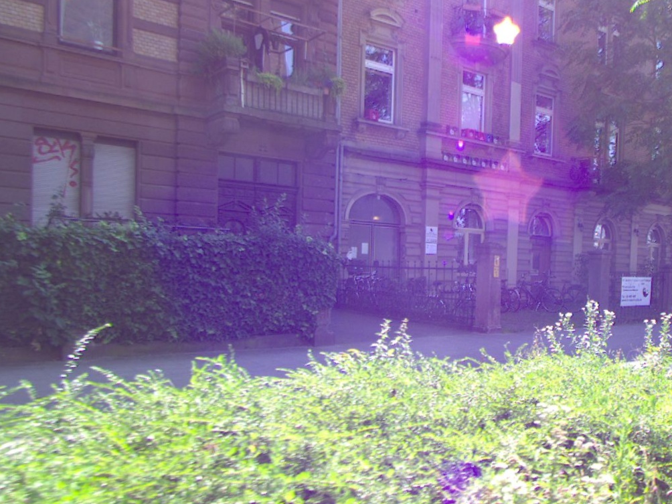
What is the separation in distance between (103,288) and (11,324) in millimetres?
1069

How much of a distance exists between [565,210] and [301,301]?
15545 millimetres

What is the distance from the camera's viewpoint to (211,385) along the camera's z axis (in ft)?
24.6

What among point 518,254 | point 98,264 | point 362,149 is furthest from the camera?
point 518,254

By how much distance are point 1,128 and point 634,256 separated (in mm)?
21832

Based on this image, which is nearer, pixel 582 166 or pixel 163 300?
pixel 163 300

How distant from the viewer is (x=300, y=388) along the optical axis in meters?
7.29

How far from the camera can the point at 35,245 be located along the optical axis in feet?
28.5

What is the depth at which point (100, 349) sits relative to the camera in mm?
9160

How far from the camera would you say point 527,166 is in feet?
73.1

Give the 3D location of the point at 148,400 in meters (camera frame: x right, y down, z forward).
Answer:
(-1.78, 1.40, 6.73)

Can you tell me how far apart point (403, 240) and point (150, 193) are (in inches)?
286

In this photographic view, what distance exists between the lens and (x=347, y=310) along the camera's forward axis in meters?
16.9

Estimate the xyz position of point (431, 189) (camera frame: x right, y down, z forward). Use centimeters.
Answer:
(286, -178, 1962)

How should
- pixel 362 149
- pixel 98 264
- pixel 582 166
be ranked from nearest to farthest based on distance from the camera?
pixel 98 264 < pixel 362 149 < pixel 582 166

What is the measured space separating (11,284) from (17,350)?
0.76 m

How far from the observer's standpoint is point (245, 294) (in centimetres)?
1011

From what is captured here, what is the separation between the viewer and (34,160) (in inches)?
576

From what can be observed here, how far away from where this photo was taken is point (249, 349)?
9.97 m

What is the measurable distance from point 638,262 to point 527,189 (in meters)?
7.27

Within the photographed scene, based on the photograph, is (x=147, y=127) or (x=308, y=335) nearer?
(x=308, y=335)

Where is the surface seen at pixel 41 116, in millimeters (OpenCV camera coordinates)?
(-5759, -2574, 14450)
